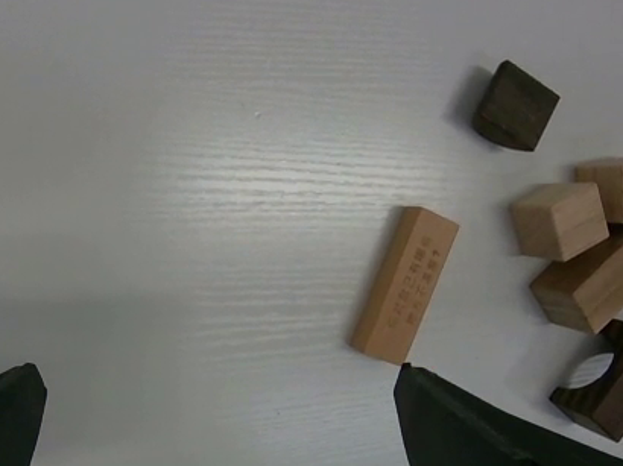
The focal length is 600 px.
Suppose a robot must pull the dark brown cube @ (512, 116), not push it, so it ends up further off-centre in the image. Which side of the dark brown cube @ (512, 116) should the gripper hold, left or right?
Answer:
Right.
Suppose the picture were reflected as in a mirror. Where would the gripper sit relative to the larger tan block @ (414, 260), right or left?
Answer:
Right.
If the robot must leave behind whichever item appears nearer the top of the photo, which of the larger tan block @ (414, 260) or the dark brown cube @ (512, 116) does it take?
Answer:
The larger tan block.
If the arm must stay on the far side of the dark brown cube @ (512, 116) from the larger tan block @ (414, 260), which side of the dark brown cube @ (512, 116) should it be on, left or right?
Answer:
Right.
